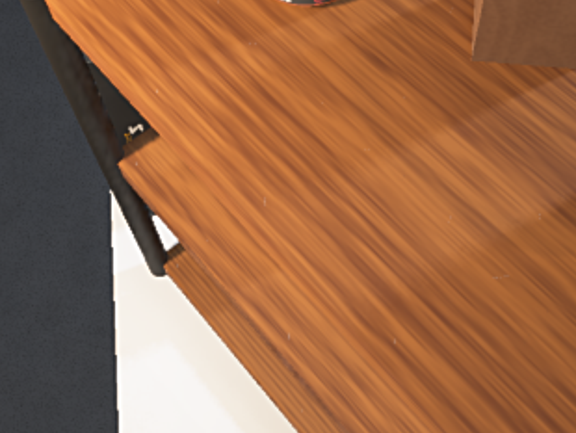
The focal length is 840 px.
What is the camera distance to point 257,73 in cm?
36.2

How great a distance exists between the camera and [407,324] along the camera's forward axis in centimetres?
30.2

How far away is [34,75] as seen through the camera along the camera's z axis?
1725 millimetres

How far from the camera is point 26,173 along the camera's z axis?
5.273 ft

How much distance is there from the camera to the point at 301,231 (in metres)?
0.323

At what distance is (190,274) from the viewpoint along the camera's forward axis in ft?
2.117

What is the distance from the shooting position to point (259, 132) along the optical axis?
0.347m
